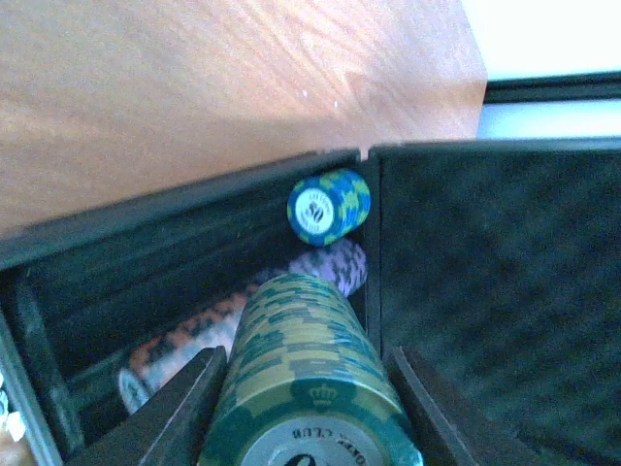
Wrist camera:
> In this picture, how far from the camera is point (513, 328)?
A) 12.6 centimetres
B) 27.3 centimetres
B)
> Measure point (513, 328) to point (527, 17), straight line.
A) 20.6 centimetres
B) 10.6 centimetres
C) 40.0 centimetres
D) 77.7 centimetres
C)
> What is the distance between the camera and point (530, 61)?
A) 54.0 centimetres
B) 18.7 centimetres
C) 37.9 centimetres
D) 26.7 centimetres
A)
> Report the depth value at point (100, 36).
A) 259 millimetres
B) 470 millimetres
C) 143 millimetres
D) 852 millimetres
C)
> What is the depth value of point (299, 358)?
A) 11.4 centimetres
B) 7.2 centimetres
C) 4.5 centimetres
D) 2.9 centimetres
B)
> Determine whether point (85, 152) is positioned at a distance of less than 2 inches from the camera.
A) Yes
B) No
B)
